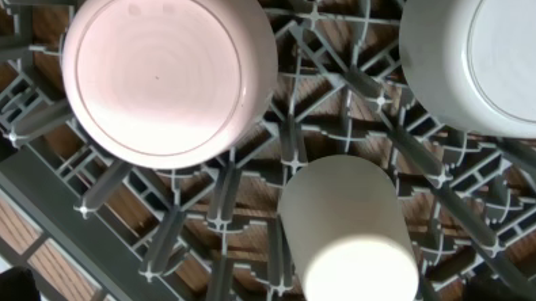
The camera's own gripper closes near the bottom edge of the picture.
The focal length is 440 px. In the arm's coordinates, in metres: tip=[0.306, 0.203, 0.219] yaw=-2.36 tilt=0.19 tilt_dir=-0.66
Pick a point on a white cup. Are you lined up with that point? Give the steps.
White cup: pixel (345, 225)
Where the gripper would land: (255, 128)
Gap right in the image: about 0.045 m
Gap up in the image: about -0.041 m
Image right, in the arm's axes = (cos(yaw), sin(yaw)) = (cos(-2.36), sin(-2.36)) = (-0.710, -0.704)
Image up, in the arm's axes = (-sin(yaw), cos(yaw)) = (0.704, -0.710)
Move = gap right * image right + gap up * image up = 0.045 * (-0.710, -0.704) + (-0.041) * (0.704, -0.710) = (-0.061, -0.003) m
Goal = tip + move = (0.306, 0.203) + (-0.061, -0.003) = (0.245, 0.200) m
Distance to move = sqrt((-0.061)^2 + (-0.003)^2) = 0.061 m
Lined up (within 0.02 m)? 0.061 >= 0.02, so no
